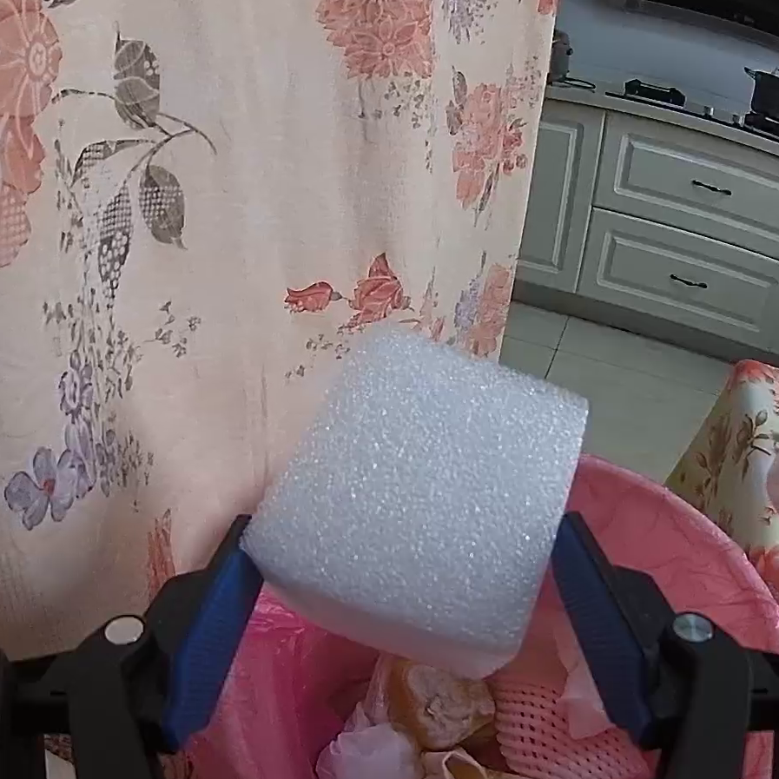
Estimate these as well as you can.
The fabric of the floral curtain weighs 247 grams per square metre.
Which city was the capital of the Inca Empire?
Cusco
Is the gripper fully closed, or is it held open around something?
Held open around something
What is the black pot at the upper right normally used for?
Cooking food
Which is the more faraway one, the floral curtain seen at (65, 166) or the pink bag seen at (699, 558)?
The pink bag.
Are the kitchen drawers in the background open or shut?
The kitchen drawers are shut.
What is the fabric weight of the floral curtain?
247 grams per square metre
